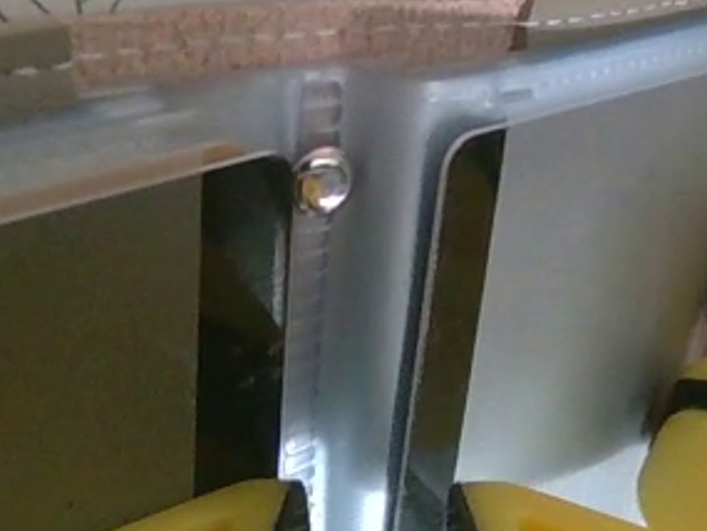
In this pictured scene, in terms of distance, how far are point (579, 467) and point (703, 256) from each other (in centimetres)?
3.1

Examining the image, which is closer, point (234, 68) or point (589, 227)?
point (234, 68)

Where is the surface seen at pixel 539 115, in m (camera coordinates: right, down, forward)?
(0.018, -0.014, 0.091)

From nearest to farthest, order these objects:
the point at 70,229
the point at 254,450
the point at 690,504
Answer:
the point at 70,229
the point at 254,450
the point at 690,504

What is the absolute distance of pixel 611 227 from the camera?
4.23 inches

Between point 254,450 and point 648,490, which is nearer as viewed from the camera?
point 254,450

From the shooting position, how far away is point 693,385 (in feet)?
0.424

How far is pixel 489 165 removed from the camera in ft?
0.293

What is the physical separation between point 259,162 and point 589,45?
3.9 centimetres

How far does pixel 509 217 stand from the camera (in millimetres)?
95

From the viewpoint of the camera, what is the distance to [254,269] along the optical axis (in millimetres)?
82

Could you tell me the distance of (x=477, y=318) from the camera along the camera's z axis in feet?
0.322

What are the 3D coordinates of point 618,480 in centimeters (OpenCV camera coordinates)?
(3.6, 2.9, 13.4)

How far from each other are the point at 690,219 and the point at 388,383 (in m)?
0.049

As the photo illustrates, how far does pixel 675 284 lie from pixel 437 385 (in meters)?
0.042

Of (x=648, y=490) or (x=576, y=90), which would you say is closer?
(x=576, y=90)

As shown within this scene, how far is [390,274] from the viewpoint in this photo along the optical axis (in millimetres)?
90

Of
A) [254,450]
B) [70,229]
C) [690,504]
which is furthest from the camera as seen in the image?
[690,504]

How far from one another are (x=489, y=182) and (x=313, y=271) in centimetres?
1.9

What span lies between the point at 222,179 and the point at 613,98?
4.5 centimetres

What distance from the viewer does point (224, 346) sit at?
83mm

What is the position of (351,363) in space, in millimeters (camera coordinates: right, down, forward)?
(0, 9, 95)

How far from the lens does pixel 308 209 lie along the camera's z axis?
8.7 centimetres
